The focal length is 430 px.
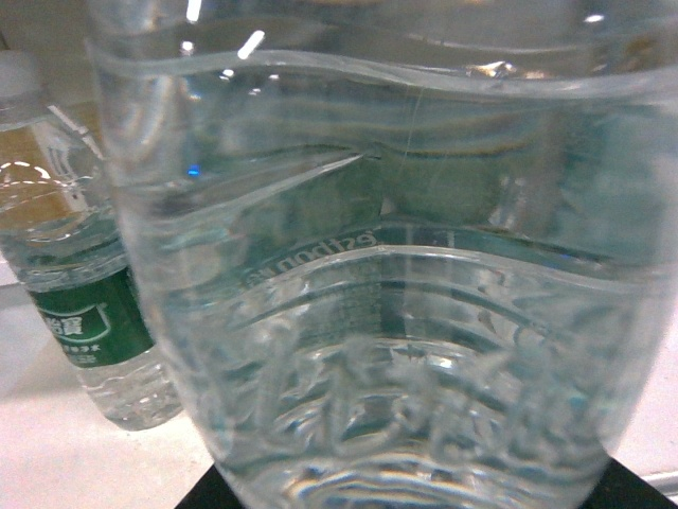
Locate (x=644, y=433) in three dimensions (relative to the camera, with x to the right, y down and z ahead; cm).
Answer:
(16.6, 9.4, 23.5)

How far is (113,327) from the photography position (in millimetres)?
230

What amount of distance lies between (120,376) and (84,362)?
2.1cm

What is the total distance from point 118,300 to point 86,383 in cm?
6.3

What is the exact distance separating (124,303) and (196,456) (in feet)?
0.344

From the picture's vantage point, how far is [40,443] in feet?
0.937

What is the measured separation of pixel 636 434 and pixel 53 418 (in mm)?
380

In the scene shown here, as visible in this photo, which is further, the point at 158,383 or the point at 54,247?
the point at 158,383

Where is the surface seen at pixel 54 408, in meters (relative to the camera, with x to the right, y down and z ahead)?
(-0.218, 0.107, 0.312)

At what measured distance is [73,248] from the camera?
0.208 m

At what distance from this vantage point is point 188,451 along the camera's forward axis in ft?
0.865

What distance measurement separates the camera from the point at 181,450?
0.264 meters

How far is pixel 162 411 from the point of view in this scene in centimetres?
27.4

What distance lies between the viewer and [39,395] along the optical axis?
0.327 meters

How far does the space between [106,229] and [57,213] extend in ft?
0.073

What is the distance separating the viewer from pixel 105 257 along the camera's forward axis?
21.5 centimetres

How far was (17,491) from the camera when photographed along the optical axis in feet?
0.841

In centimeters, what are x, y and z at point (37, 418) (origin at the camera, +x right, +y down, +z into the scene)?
(-22.6, 11.2, 30.6)

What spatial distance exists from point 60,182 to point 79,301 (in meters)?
0.061
